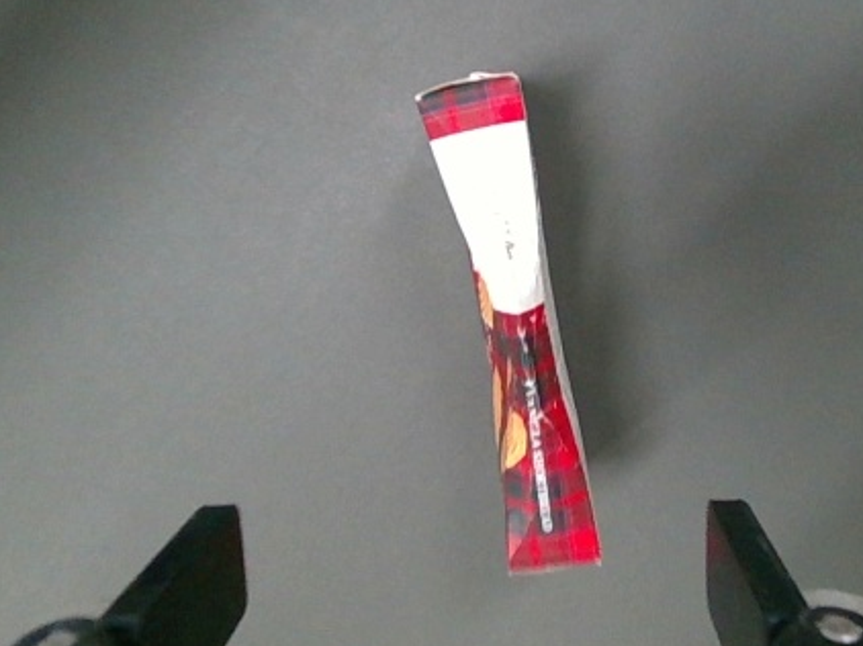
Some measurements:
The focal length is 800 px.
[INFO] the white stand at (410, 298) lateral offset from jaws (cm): White stand not found
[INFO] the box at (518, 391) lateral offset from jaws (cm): right: 0.9
